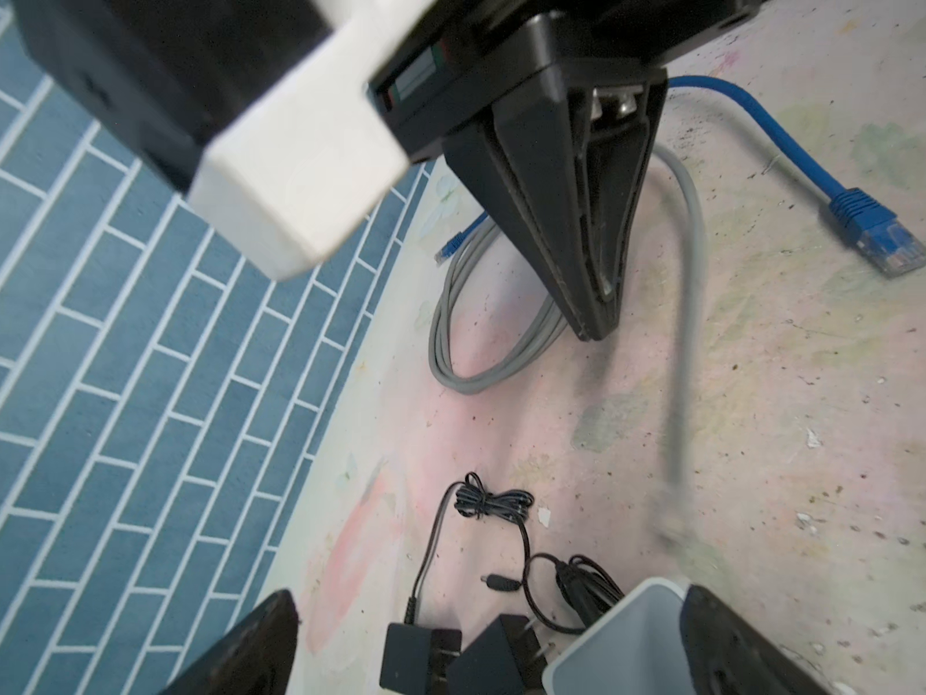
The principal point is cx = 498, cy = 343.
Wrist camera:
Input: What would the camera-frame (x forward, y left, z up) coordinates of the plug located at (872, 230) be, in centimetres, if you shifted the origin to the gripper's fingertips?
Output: [7.1, -16.5, 11.0]
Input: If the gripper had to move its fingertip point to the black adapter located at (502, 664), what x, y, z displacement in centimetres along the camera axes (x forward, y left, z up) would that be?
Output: [10.2, -1.0, -8.2]
